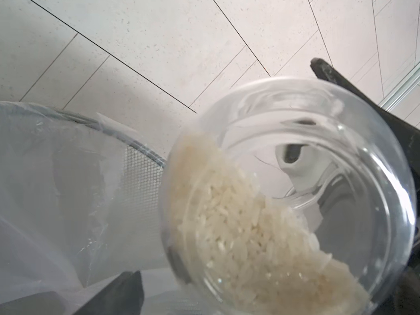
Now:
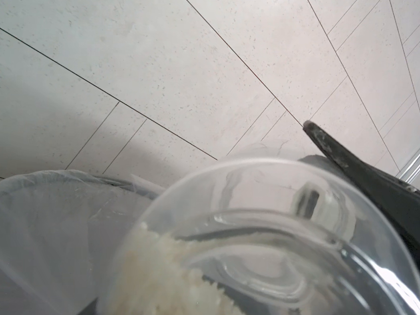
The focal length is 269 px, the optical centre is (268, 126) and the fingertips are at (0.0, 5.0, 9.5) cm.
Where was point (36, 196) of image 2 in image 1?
out of view
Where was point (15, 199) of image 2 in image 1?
out of view
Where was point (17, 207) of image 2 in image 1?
out of view
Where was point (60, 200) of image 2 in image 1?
[22, 133]
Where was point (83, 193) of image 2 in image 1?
[46, 127]
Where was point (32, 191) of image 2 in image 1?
out of view
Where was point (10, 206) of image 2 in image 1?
out of view
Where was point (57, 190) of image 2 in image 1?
[18, 122]
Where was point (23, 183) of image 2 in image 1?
out of view
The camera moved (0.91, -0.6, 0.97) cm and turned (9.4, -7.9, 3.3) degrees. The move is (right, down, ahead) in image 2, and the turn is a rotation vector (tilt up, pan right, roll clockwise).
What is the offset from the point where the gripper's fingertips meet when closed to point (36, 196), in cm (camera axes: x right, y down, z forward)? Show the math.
Same point in image 1: out of view, so can't triangulate
Estimated depth ≈ 19.9 cm
Right of the camera ≈ -17.2 cm
Down from the camera ≈ 4.8 cm
Offset = (right, down, depth) - fingertips = (-17.2, 4.8, 19.9) - (0.0, 5.0, 9.5) = (-17.2, -0.2, 10.4) cm
Between the fingers? no
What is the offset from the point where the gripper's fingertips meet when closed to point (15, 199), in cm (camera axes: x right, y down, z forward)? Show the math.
Same point in image 1: out of view, so can't triangulate
Estimated depth ≈ 18.7 cm
Right of the camera ≈ -17.6 cm
Down from the camera ≈ 4.7 cm
Offset = (right, down, depth) - fingertips = (-17.6, 4.7, 18.7) - (0.0, 5.0, 9.5) = (-17.6, -0.3, 9.2) cm
Between the fingers? no
